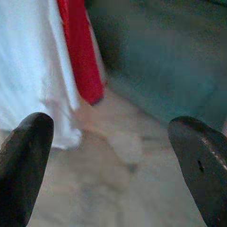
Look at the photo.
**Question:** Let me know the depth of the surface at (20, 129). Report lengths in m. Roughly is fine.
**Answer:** About 0.07 metres from the camera.

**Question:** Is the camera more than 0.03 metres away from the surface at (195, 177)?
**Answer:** Yes

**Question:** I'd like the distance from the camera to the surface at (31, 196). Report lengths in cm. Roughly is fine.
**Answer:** About 7 centimetres from the camera.

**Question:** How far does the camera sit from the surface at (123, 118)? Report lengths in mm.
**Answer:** 875 millimetres, roughly.

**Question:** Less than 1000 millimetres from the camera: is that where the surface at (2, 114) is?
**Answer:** Yes

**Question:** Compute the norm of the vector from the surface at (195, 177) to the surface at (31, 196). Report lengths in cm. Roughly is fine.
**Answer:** Looks like 7 centimetres.

